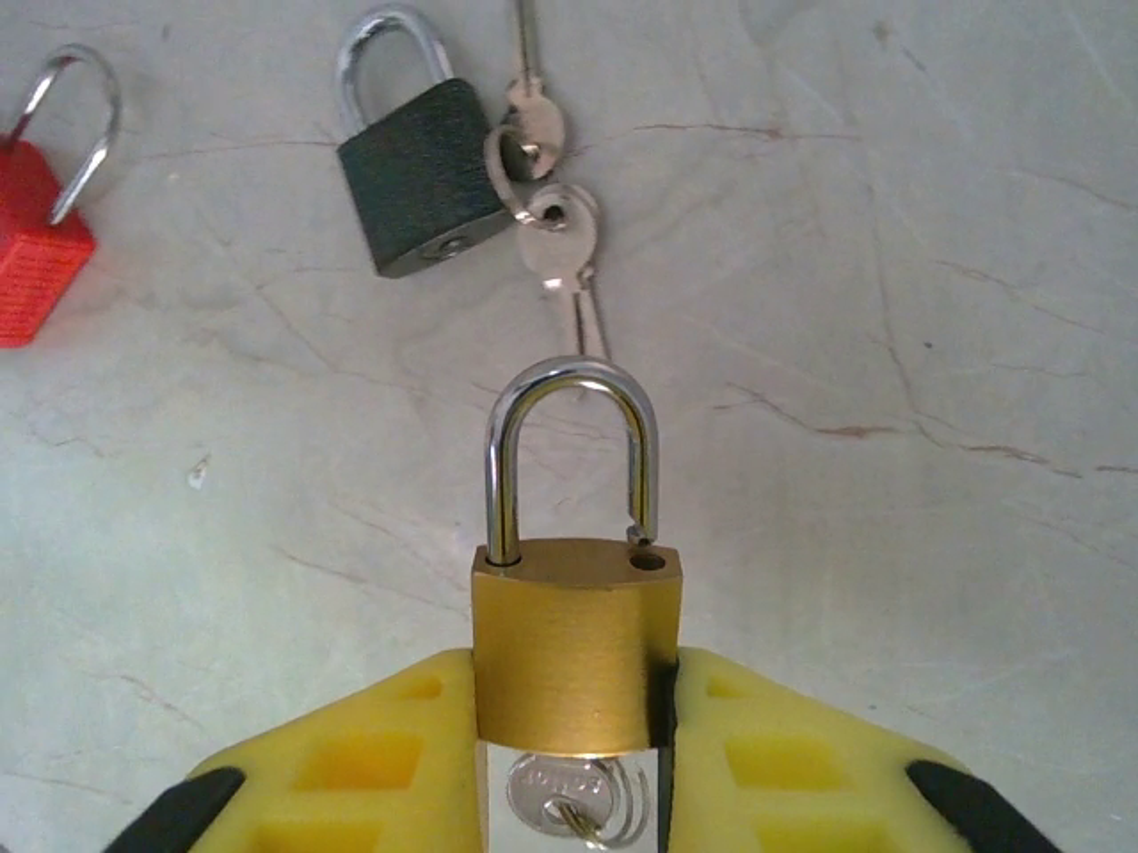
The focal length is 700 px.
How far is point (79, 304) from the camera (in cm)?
19.4
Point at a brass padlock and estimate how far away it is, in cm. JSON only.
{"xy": [575, 613], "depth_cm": 7.8}
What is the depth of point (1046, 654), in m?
0.114
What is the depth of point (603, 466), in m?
0.140
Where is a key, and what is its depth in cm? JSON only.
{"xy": [530, 114], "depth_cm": 13.6}
